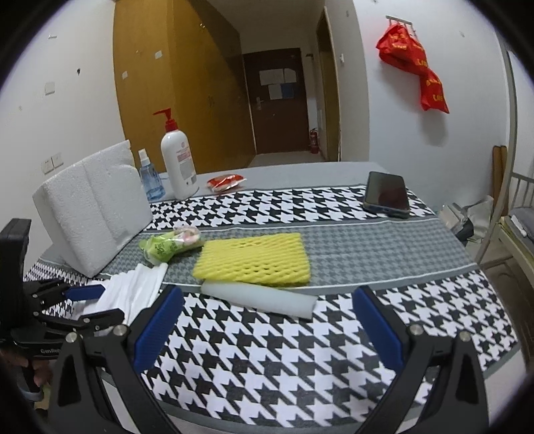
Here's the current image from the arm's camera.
Measured point to point, the cloth at x=133, y=287 and the white pump bottle at x=178, y=164 are 26 cm apart.
To grasp the foam strip, the gripper must open about 2 cm.
Measured point to point, the foam strip at x=260, y=297 and the phone at x=387, y=195 are 26 cm apart.
Relative to the camera, the blue spray bottle at x=150, y=180 sits at a depth of 42 cm.
